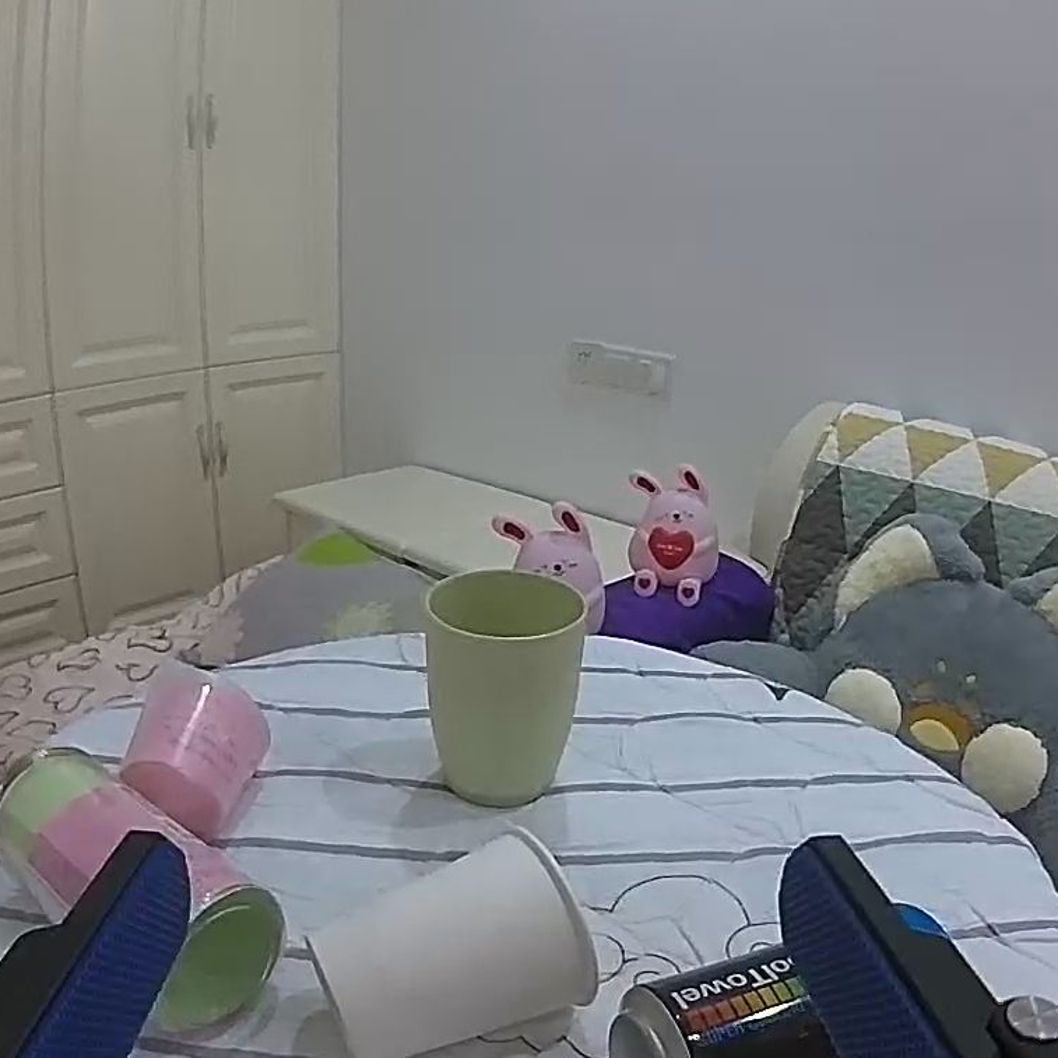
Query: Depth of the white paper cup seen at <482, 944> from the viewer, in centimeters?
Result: 27.0 centimeters
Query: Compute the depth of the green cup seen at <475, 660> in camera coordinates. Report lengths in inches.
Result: 15.5 inches
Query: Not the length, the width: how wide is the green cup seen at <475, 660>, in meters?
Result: 0.071 meters
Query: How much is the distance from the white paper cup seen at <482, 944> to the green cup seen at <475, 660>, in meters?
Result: 0.152 meters
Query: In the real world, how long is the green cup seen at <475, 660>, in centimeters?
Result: 12.0 centimeters
